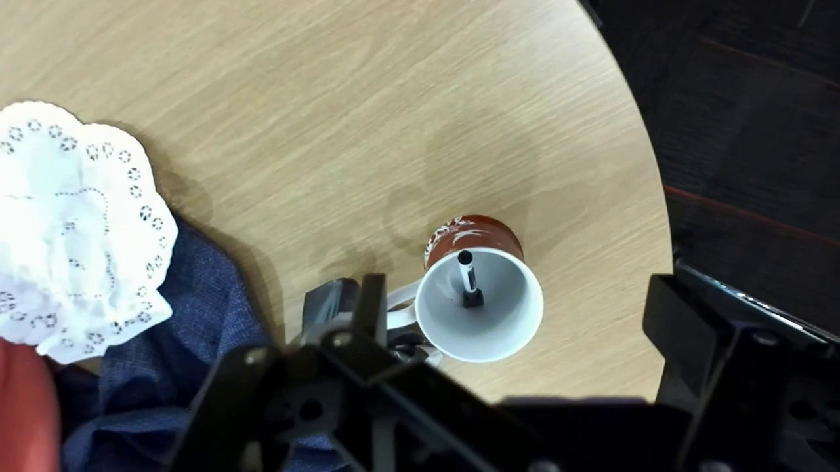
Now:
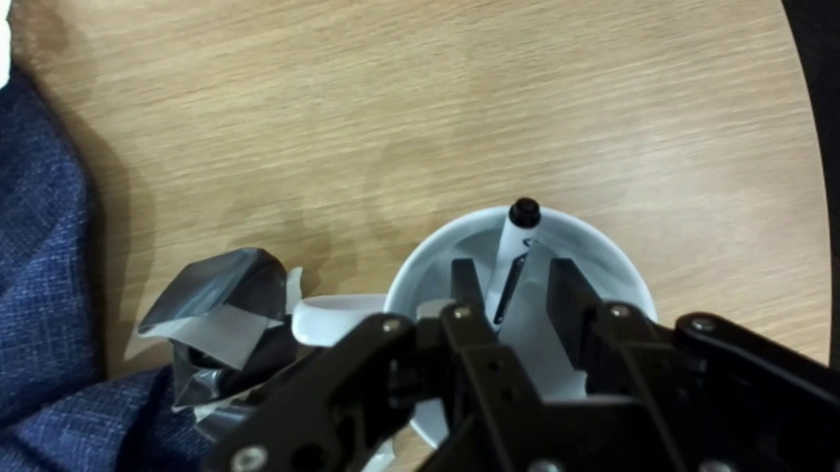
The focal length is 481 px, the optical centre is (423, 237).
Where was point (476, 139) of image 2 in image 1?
[439, 177]
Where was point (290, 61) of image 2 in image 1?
[317, 162]
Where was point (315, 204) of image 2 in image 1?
[359, 238]
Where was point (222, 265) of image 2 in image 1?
[327, 293]
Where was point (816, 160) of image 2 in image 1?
[645, 133]
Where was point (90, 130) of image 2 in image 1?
[220, 232]
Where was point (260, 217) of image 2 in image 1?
[331, 253]
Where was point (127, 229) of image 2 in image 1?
[262, 279]
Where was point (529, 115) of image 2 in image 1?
[466, 154]
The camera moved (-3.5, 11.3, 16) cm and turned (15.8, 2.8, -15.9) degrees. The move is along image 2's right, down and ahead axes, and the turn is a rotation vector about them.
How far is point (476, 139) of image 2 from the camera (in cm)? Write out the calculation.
Match in image 1: (439, 177)
Lens distortion: small
Without the rotation = (439, 177) rotated by (-15.8, -2.8, 15.9) degrees = (413, 312)
Shift in y = 312 - 139 = 173 px
Pixels from centre = 312 - 237 = 75 px
Depth = (focal length · move down - pixels from centre · move ahead) / shift = (481 · 11.3 - 75 · 16) / 173 = (5435.3 - 1200) / 173 = 4235.3 / 173 = 24.5 cm
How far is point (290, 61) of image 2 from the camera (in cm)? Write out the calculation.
Match in image 1: (317, 162)
Lens distortion: small
Without the rotation = (317, 162) rotated by (-15.8, -2.8, 15.9) degrees = (300, 264)
Shift in y = 264 - 61 = 203 px
Pixels from centre = 264 - 237 = 27 px
Depth = (focal length · move down - pixels from centre · move ahead) / shift = (481 · 11.3 - 27 · 16) / 203 = (5435.3 - 432) / 203 = 5003.3 / 203 = 24.6 cm
